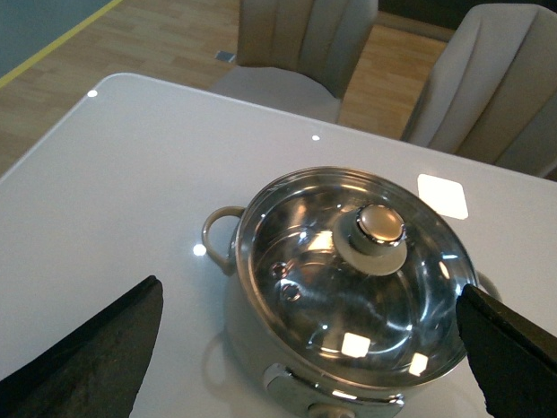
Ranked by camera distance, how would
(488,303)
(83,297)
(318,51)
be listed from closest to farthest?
(488,303) → (83,297) → (318,51)

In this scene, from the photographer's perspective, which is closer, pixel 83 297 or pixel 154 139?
pixel 83 297

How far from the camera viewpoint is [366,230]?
0.286m

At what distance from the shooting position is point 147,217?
0.505m

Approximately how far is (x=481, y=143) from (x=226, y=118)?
0.853 m

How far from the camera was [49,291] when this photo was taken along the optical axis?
412 mm

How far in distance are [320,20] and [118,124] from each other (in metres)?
0.935

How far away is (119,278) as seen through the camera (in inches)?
17.14

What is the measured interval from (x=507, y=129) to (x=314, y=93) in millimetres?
640

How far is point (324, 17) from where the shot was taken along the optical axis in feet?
4.147

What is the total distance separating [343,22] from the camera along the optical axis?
1223 mm

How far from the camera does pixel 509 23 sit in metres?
0.948

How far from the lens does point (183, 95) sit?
2.369ft

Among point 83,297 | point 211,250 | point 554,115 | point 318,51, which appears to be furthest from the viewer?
point 318,51

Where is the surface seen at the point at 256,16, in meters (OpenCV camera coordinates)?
(-0.080, -0.683, 1.276)

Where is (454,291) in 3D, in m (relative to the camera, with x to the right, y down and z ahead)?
(0.168, 0.078, 0.339)

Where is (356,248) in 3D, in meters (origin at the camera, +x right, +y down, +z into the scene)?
(0.065, 0.033, 0.298)

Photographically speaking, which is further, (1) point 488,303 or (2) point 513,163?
(2) point 513,163

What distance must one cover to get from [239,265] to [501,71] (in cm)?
103.6

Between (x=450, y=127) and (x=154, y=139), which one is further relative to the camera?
(x=450, y=127)

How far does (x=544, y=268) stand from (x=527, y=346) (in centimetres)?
62.0

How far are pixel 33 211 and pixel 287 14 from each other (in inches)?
44.76

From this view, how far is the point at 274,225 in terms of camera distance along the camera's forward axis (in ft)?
1.200
